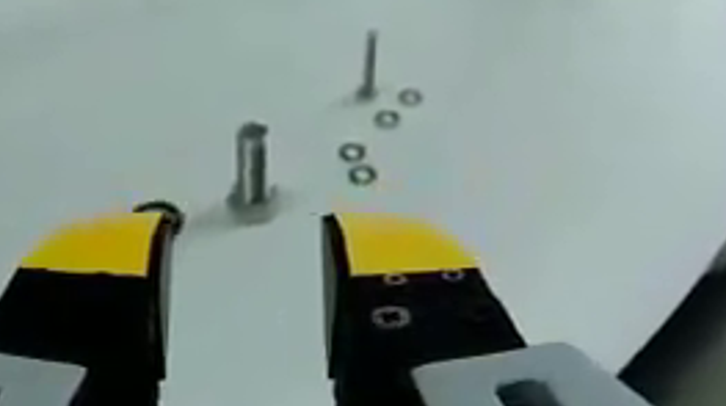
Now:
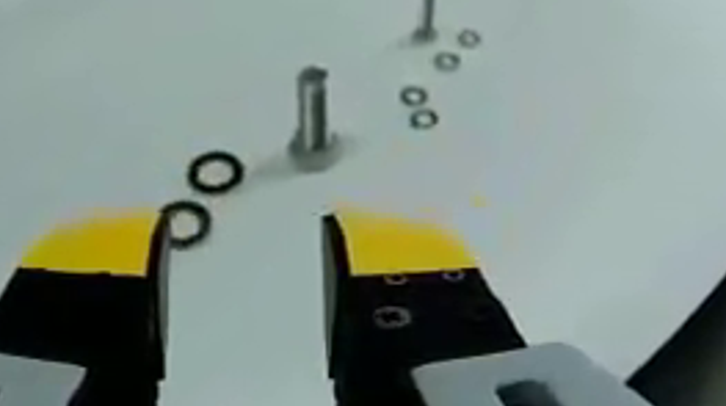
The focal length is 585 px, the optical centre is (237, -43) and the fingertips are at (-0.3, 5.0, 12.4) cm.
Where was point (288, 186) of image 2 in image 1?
[227, 237]
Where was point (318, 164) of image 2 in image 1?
[257, 217]
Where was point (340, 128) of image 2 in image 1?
[279, 182]
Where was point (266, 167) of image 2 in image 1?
[205, 218]
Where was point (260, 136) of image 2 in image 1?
[200, 188]
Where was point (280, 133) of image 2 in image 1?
[219, 186]
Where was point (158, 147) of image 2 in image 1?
[107, 191]
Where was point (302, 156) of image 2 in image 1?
[241, 208]
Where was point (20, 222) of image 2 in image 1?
out of view
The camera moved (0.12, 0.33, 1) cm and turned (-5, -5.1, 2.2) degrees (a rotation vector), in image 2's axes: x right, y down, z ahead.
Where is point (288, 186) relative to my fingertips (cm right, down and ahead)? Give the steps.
Same point in image 1: (227, 237)
Lens distortion: too large to triangulate
Depth by eye ≈ 33.7 cm
Right of the camera ≈ 3.1 cm
Down from the camera ≈ 13.9 cm
Offset = (right, down, depth) − fingertips = (3.1, 13.9, 33.7) − (-0.3, 5.0, 12.4) = (3.4, 8.9, 21.3) cm
Would closing now pinch that exact spot? no
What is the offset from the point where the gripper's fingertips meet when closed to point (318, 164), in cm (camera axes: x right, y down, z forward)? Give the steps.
Same point in image 1: (257, 217)
Lens distortion: too large to triangulate
Depth by eye ≈ 34.9 cm
Right of the camera ≈ 5.1 cm
Down from the camera ≈ 13.0 cm
Offset = (right, down, depth) − fingertips = (5.1, 13.0, 34.9) − (-0.3, 5.0, 12.4) = (5.4, 8.0, 22.5) cm
Would closing now pinch that exact spot? no
